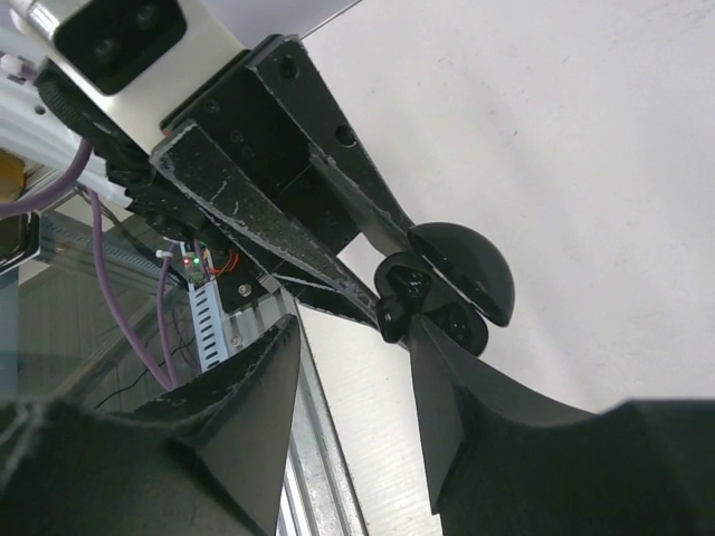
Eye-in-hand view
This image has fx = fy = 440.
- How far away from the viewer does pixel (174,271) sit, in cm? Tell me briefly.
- Around 54.7 centimetres.
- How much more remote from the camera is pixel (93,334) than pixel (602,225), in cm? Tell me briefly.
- My estimate is 49.4 centimetres.
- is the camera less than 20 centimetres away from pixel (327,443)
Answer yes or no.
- No.
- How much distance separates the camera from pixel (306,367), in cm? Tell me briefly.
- Roughly 43.0 centimetres from the viewpoint.
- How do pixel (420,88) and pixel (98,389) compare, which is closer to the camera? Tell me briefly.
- I'd say pixel (420,88).
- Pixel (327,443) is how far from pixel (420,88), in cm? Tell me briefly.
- Around 38.2 centimetres, point to point.
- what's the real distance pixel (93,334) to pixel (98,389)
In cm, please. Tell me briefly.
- I get 13.4 centimetres.
